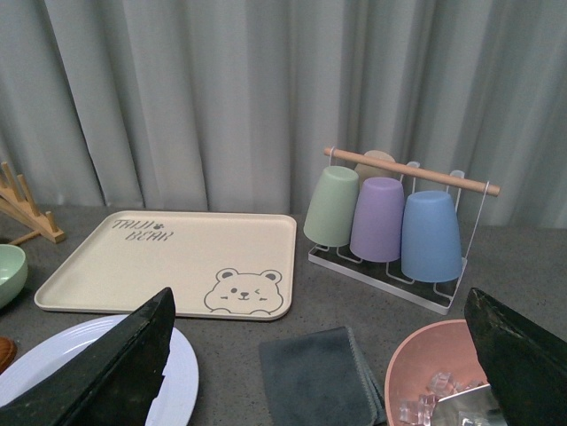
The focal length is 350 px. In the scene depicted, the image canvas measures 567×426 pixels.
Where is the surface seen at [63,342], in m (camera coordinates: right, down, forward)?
(-0.272, 0.154, 0.431)

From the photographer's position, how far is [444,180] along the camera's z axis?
1.583 feet

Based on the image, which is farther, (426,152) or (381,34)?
(426,152)

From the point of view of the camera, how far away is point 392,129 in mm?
645

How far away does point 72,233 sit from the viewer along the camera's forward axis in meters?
0.69

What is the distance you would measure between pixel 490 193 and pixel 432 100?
0.27 meters

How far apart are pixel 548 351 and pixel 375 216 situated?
1.372 feet

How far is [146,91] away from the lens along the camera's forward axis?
620mm

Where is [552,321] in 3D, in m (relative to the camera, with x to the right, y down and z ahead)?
(0.374, 0.145, 0.487)

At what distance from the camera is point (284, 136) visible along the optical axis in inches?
26.48

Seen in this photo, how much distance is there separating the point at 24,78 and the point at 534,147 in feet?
3.06

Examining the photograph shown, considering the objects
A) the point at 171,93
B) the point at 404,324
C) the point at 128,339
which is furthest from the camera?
the point at 171,93

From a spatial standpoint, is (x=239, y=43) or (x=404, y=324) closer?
(x=404, y=324)

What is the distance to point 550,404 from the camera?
73 millimetres

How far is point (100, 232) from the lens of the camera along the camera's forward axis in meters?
0.68

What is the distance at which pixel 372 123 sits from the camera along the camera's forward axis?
66.7 cm

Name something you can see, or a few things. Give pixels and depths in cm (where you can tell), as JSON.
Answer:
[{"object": "cup rack", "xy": [416, 167]}, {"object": "pink bowl", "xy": [425, 376], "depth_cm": 36.5}]

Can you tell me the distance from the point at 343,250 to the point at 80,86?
0.54 meters
